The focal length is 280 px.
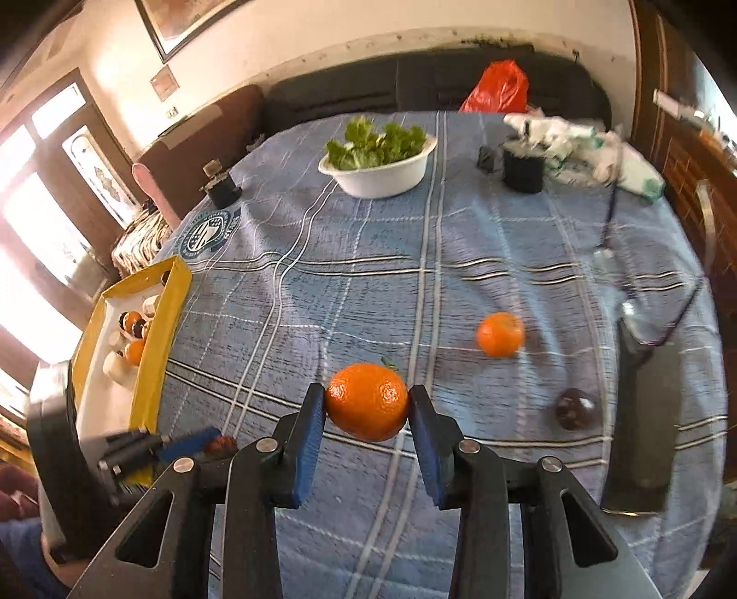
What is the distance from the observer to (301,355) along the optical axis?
0.792 ft

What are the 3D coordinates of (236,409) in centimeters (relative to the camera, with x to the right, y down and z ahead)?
(-11.7, 8.3, 22.9)

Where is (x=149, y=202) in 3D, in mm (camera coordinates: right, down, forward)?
(-2065, -1113, 1963)

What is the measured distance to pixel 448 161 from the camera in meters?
0.351

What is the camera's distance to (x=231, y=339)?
0.276m

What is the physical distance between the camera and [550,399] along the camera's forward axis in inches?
6.52

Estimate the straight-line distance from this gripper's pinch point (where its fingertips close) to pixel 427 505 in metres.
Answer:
0.098

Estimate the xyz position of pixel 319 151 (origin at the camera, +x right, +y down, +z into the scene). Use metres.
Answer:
(-0.089, -0.330, 0.486)

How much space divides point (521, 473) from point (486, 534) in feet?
0.095

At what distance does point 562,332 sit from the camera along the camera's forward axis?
0.614ft

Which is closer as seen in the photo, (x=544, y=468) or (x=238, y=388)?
(x=544, y=468)

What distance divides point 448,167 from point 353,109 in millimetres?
1237

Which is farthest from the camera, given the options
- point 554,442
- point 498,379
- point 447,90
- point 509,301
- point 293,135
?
point 447,90

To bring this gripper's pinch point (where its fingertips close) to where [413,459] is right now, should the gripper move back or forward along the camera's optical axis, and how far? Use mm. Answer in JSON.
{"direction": "forward", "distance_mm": 43}

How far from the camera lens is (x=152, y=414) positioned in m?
0.235

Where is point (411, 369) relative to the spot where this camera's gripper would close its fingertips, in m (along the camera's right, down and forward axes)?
(0.035, 0.003, 0.080)

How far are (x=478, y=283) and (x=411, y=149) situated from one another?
0.658 feet

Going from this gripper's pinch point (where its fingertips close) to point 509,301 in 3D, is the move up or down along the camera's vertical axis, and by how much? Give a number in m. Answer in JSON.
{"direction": "up", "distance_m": 0.050}

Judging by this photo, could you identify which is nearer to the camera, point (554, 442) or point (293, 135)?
point (554, 442)

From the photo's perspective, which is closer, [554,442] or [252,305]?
[554,442]

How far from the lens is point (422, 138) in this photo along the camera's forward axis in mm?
308

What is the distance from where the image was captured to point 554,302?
201 mm

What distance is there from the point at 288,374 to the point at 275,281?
4.57 inches

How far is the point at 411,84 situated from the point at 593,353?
141.8 centimetres

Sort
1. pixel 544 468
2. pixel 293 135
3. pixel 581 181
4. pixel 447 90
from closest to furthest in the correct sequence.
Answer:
1. pixel 544 468
2. pixel 581 181
3. pixel 293 135
4. pixel 447 90

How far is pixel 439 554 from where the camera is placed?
129 mm

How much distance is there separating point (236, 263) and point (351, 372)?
301 millimetres
